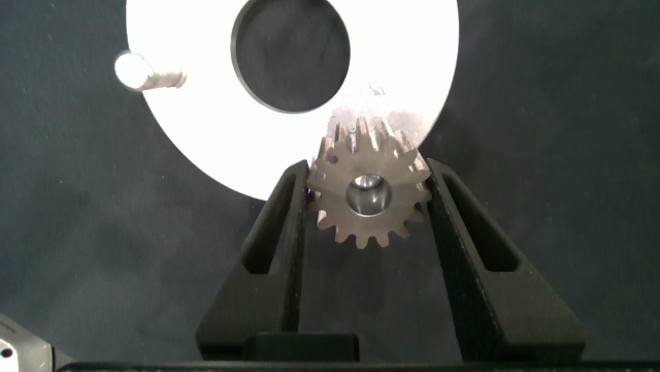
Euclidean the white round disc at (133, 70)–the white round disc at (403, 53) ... 103 millimeters
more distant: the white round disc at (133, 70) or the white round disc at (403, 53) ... The white round disc at (403, 53)
